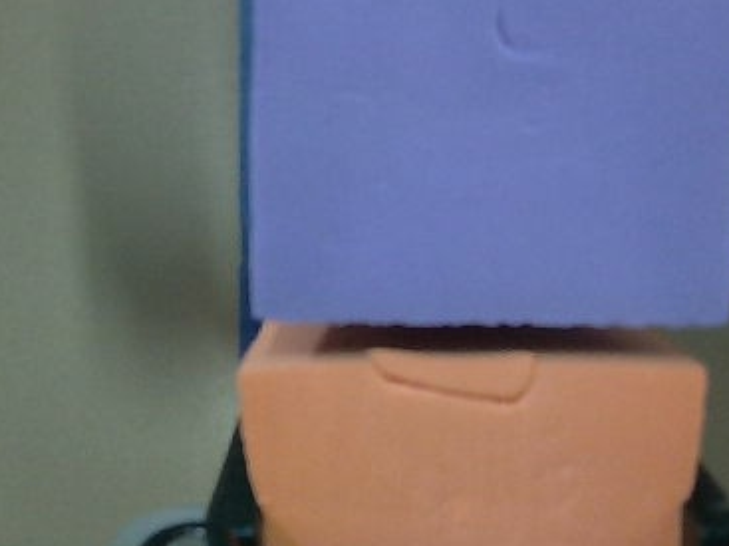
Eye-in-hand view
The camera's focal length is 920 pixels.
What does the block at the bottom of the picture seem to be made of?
Foam or soft plastic
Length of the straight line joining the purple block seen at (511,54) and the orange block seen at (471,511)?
5.8cm
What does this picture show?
A close-up view of a purple block above an orange block with a crescent-shaped mark near its top edge, with dark parts, probably of a gripper, at the lower edges.
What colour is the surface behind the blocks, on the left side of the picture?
Greyish green
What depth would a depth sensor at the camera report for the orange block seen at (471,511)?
12.0cm
